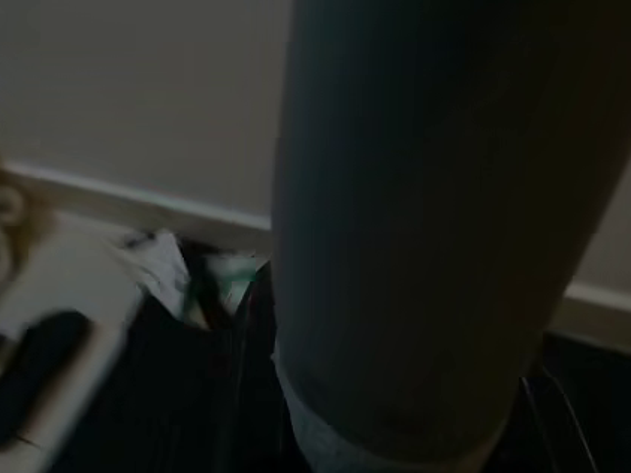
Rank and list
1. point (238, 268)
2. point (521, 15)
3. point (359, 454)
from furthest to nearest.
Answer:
point (238, 268)
point (359, 454)
point (521, 15)

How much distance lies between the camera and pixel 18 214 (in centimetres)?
104.5

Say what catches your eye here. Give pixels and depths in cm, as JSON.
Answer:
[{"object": "thick grey pole", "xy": [477, 181], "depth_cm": 4.8}]

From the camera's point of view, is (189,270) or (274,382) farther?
(189,270)

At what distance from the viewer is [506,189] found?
0.048m

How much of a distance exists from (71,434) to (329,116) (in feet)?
2.906

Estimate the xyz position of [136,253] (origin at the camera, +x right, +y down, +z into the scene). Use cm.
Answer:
(-27.2, 2.5, 93.6)

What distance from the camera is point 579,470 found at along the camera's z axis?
0.065m

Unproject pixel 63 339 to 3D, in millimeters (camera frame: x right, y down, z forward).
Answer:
(-368, 149, 905)

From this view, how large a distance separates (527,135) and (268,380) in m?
0.038

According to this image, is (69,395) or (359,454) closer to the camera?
(359,454)

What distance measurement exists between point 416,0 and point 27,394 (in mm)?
954

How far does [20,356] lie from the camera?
907 millimetres

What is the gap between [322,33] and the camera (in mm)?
47

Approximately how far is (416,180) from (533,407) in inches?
1.34

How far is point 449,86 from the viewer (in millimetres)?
44

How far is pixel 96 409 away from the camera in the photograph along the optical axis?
0.841 meters

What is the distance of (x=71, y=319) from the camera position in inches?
36.34
